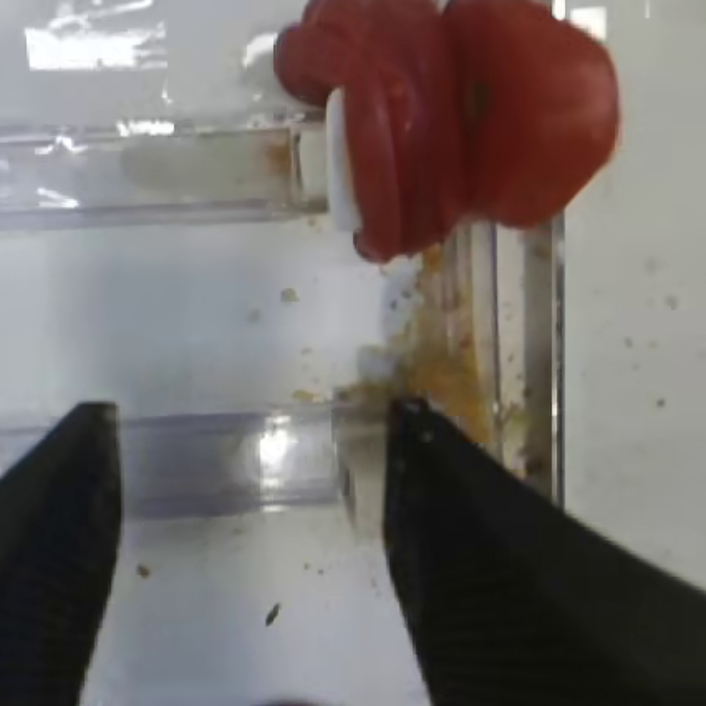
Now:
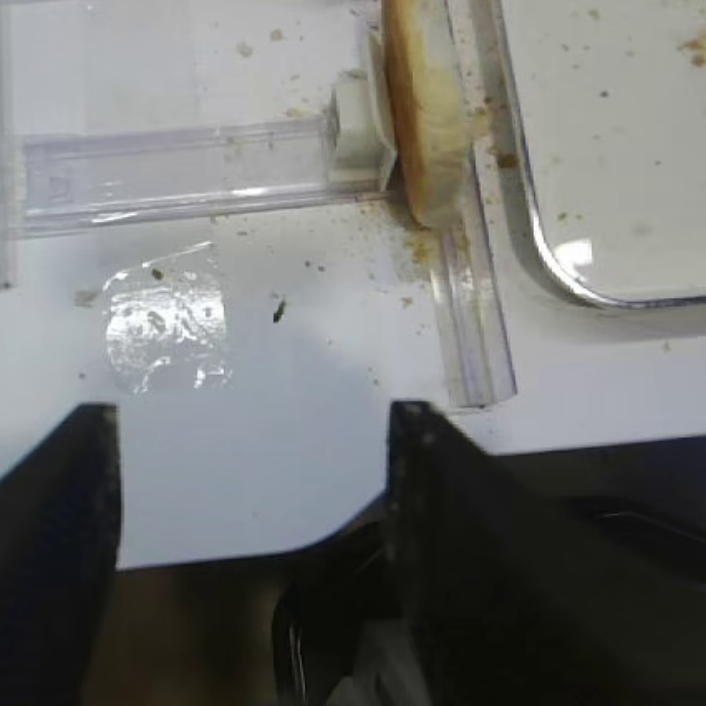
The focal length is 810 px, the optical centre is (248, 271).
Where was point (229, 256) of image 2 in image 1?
[223, 555]
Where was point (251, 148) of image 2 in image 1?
[251, 438]
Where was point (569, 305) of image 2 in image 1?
hidden
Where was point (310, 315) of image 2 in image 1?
[305, 621]
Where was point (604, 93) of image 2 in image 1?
[661, 402]
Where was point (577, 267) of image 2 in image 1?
hidden
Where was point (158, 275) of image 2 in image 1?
[143, 573]
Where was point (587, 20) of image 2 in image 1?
[662, 306]
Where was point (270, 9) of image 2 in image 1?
[283, 261]
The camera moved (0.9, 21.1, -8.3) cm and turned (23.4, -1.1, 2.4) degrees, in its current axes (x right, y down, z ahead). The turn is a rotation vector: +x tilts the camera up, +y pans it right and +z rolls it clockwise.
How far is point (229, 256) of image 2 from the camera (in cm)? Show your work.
In image 1: (223, 555)
Lens distortion: small
Without the rotation = (223, 555) rotated by (-23.4, 1.1, -2.4) degrees = (258, 1020)
Disparity in y = 1020 - 256 = 764 px
Pixels from centre = 1020 - 271 = 749 px
Depth = (focal length * move down - pixels from centre * move ahead) / disparity = (810 * 21.1 - 749 * (-8.3)) / 764 = (17091 - (-6216.7)) / 764 = 23307.7 / 764 = 30.5 cm
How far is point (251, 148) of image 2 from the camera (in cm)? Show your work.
In image 1: (251, 438)
Lens distortion: small
Without the rotation = (251, 438) rotated by (-23.4, 1.1, -2.4) degrees = (285, 839)
Disparity in y = 839 - 148 = 691 px
Pixels from centre = 839 - 271 = 568 px
Depth = (focal length * move down - pixels from centre * move ahead) / disparity = (810 * 21.1 - 568 * (-8.3)) / 691 = (17091 - (-4714.4)) / 691 = 21805.4 / 691 = 31.6 cm
